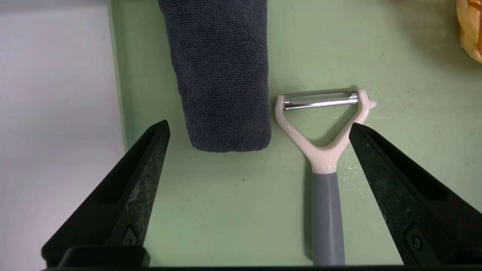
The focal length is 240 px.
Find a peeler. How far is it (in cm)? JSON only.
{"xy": [325, 150], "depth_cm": 17.4}
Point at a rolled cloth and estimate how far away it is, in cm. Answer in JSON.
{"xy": [222, 75], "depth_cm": 13.8}
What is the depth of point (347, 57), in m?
0.17
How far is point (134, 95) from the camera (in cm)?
18.9
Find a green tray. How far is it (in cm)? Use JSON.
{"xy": [211, 210], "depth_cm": 20.0}
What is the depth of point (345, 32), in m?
0.17
